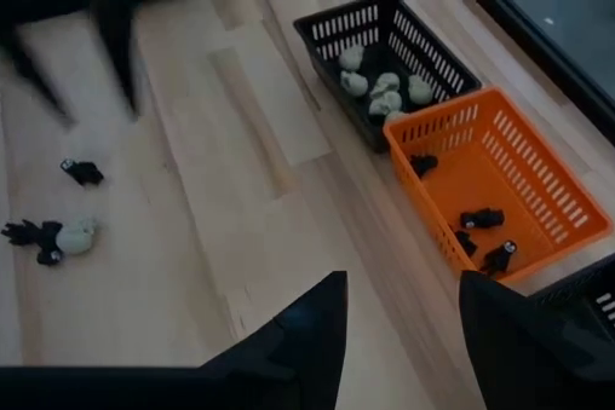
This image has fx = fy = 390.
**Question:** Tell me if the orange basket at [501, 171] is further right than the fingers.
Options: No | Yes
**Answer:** Yes

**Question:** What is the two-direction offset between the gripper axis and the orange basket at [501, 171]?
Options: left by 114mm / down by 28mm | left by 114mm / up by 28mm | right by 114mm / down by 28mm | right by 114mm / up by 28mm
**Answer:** right by 114mm / down by 28mm

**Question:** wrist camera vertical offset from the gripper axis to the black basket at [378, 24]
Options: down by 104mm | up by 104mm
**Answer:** up by 104mm

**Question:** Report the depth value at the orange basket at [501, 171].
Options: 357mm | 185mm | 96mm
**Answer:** 357mm

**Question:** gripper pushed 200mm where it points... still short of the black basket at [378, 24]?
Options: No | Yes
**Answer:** Yes

